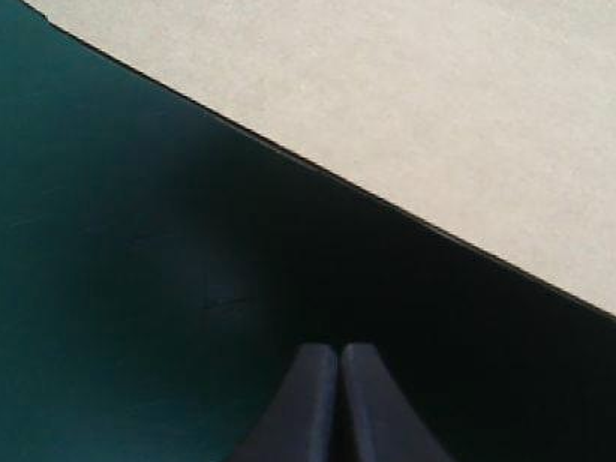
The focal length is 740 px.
- Report the depth value at the spot at column 153, row 390.
- around 27.1 centimeters
- Range to the spot at column 135, row 374?
- around 27.5 centimeters
- The spot at column 258, row 389 and the spot at column 231, row 351: distance?
- around 1.8 centimeters
- Compare the depth of the spot at column 144, row 459 and the spot at column 59, row 200; which is closer to the camera?
- the spot at column 144, row 459
